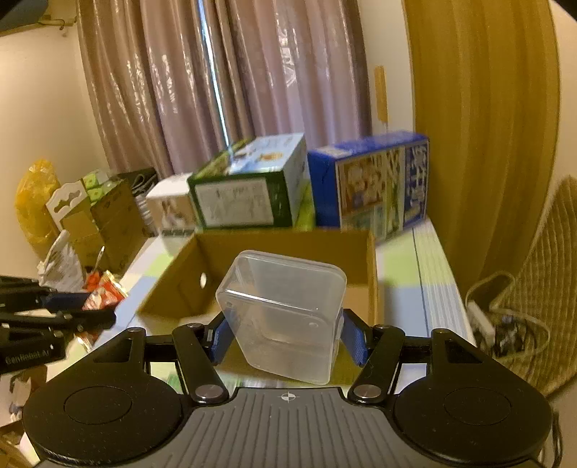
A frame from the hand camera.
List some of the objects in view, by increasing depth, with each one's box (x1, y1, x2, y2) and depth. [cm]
green and white box: [188, 133, 308, 229], 47.3 cm
brown cardboard box: [137, 229, 380, 334], 47.8 cm
blue box: [308, 131, 429, 240], 51.0 cm
white box: [146, 173, 198, 236], 57.8 cm
white power strip: [467, 301, 495, 347], 62.3 cm
white plastic bag: [38, 230, 85, 292], 94.6 cm
pink curtain: [214, 0, 370, 148], 114.5 cm
brown cardboard box: [62, 181, 147, 273], 118.8 cm
pink curtain: [77, 0, 225, 177], 131.0 cm

